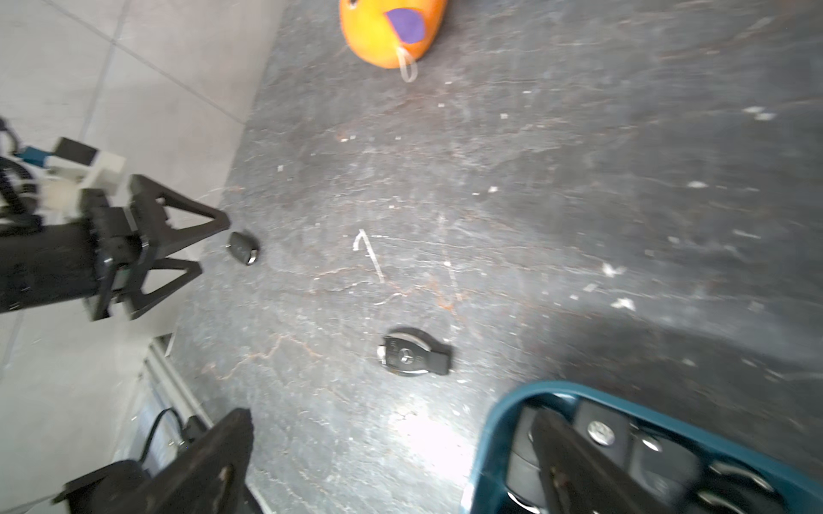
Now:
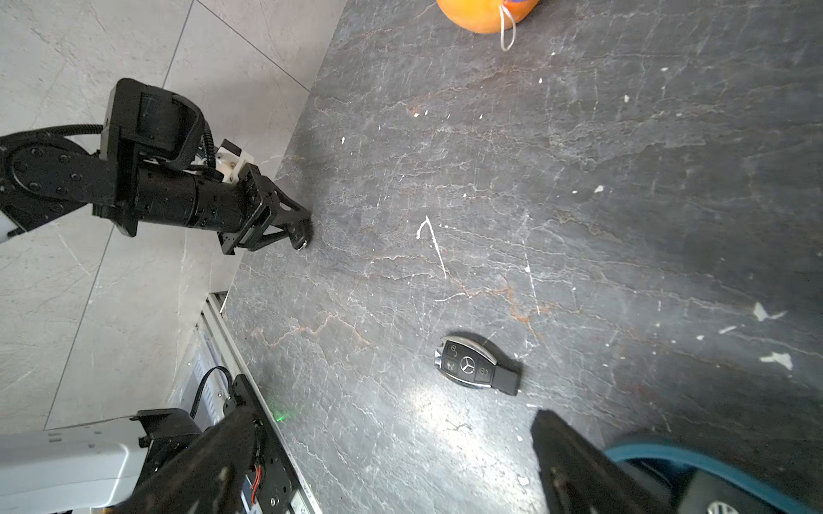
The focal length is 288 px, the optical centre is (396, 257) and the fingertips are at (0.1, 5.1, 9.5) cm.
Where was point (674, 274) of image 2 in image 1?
[551, 250]
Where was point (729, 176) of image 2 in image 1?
[577, 170]
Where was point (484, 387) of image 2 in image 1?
[422, 373]
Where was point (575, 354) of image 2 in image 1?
[490, 329]
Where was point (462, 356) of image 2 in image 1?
[401, 349]
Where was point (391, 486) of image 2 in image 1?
[352, 489]
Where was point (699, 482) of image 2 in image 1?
[584, 409]
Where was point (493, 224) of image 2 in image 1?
[417, 229]
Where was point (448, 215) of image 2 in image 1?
[379, 225]
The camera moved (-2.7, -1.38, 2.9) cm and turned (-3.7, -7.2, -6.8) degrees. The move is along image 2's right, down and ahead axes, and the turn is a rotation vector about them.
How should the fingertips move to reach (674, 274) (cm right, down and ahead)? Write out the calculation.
In image 1: (551, 250)
Lens distortion: small
Without the rotation = (551, 250) rotated by (3.7, 7.2, 6.8) degrees = (602, 252)
Parallax in x = 602 - 674 = -72 px
Pixels from centre = 602 - 396 = 206 px
Depth = (focal length * move right - pixels from centre * move ahead) / parallax = (288 * (-2.7) - 206 * 2.9) / (-72) = (-777.6 - 597.4) / (-72) = -1375 / (-72) = 19.1 cm
Right of the camera = (x - centre x) * depth / focal length = (674 - 396) * 19.1 / 288 = 18.4 cm
Down from the camera = (y - centre y) * depth / focal length = (274 - 257) * 19.1 / 288 = 1.1 cm
Offset = (right, down, depth) - fingertips = (18.4, 1.1, 19.1) - (0.1, 5.1, 9.5) = (18.3, -4.0, 9.6) cm
Would the fingertips close on that exact spot? no
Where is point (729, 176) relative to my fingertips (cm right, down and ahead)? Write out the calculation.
In image 1: (577, 170)
Lens distortion: small
Without the rotation = (577, 170) rotated by (3.7, 7.2, 6.8) degrees = (649, 167)
Parallax in x = 649 - 729 = -80 px
Pixels from centre = 649 - 396 = 253 px
Depth = (focal length * move right - pixels from centre * move ahead) / parallax = (288 * (-2.7) - 253 * 2.9) / (-80) = (-777.6 - 733.7) / (-80) = -1511.3 / (-80) = 18.9 cm
Right of the camera ~ 21.9 cm
Down from the camera ~ -4.9 cm
Offset = (right, down, depth) - fingertips = (21.9, -4.9, 18.9) - (0.1, 5.1, 9.5) = (21.8, -10.0, 9.4) cm
Would the fingertips close on that exact spot? no
